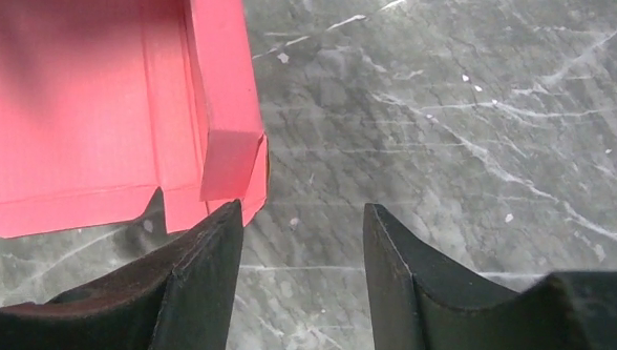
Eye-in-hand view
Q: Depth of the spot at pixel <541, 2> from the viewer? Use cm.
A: about 29.8 centimetres
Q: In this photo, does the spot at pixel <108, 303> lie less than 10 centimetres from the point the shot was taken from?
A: yes
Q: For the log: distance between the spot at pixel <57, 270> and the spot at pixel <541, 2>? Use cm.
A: about 36.7 centimetres
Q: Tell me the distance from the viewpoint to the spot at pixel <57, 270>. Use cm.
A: about 29.9 centimetres
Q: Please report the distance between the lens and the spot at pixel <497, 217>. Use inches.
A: about 10.8 inches
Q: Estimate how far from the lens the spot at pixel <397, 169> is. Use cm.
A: about 28.7 centimetres
